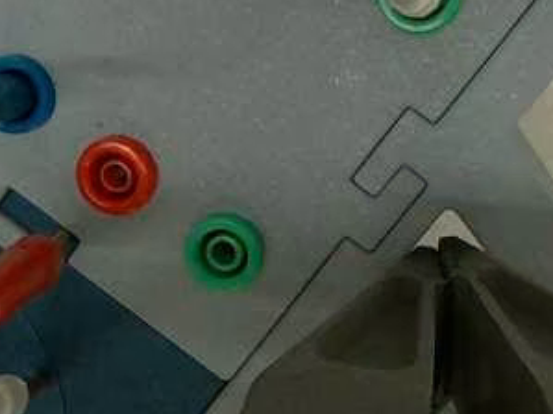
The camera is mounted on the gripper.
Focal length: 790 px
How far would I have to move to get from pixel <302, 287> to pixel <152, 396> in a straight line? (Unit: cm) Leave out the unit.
3.8
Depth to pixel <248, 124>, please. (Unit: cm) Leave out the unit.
13.6
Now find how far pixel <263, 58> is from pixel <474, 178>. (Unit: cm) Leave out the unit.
4.1
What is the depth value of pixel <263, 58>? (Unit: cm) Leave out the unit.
13.1
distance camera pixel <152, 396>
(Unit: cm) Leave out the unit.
15.7
